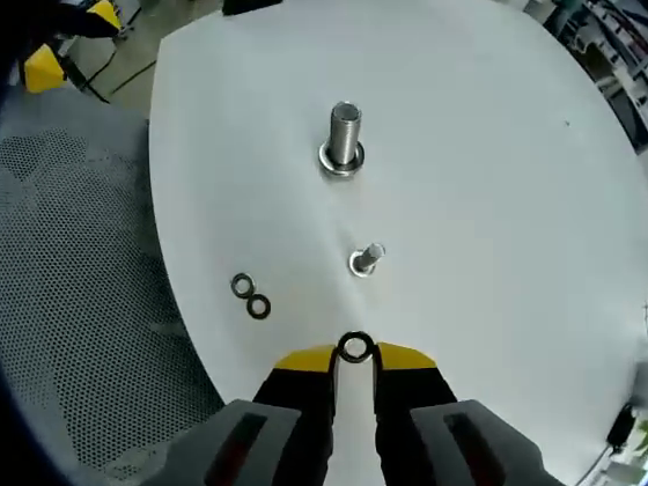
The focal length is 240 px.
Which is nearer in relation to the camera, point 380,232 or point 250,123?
point 380,232

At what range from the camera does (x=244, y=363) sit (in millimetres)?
174

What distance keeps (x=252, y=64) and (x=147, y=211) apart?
8.28 inches

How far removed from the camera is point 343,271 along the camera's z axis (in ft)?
0.615

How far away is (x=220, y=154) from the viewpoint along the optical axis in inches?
8.21

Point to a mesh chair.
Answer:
(71, 308)

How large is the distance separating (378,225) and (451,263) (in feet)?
0.235

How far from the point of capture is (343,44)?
0.240 meters

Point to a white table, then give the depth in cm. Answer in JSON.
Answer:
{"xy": [500, 156], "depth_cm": 20.8}

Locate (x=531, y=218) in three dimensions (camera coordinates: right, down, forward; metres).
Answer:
(0.224, -0.026, 0.195)

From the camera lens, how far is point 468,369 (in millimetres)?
170

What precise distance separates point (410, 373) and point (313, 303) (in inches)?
4.45

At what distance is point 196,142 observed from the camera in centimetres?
21.2

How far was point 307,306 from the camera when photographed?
0.600 feet

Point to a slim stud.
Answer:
(363, 257)

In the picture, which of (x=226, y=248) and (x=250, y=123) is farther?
(x=250, y=123)

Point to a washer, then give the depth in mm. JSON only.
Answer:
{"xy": [355, 347], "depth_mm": 133}

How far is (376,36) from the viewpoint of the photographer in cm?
24.6

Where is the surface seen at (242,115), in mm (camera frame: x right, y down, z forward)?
(-86, -130, 217)

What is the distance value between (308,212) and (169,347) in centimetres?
18.5

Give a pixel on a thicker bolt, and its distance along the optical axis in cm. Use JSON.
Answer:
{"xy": [343, 138], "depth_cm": 15.1}
